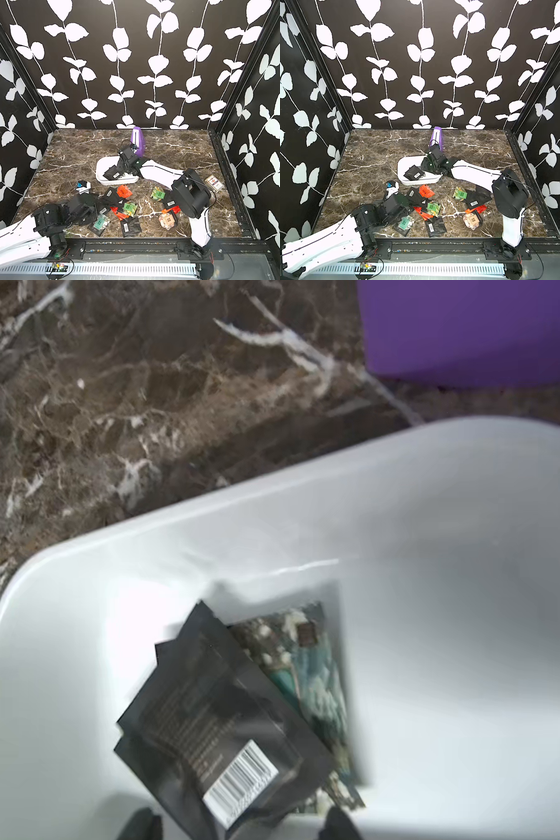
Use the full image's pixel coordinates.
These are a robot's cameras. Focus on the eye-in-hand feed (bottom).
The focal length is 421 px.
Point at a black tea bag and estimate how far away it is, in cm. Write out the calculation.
Position in the image: (223, 737)
Edge pixels: (153, 669), (283, 819)
Span in pixels = √((283 - 153)² + (819 - 669)²) = 198 px
Physical span ≈ 8.4 cm
Depth = focal length · physical span / span in pixels = 421 · 8.4 / 198 = 17.9 cm
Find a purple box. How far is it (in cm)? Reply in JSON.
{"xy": [515, 296], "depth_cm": 12.4}
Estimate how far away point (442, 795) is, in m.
0.154
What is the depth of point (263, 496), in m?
0.132
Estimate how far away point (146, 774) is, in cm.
20.0
